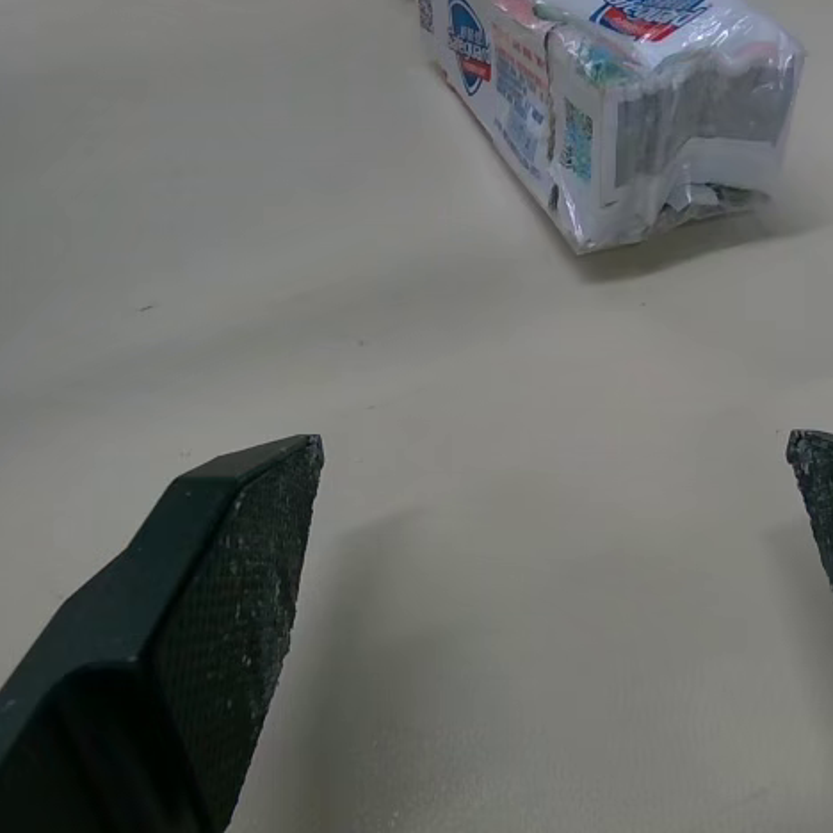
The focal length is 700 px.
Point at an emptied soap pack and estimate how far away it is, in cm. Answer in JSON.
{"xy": [636, 104], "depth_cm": 14.4}
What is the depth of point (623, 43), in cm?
15.0
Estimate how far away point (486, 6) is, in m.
0.179
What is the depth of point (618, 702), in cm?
10.2
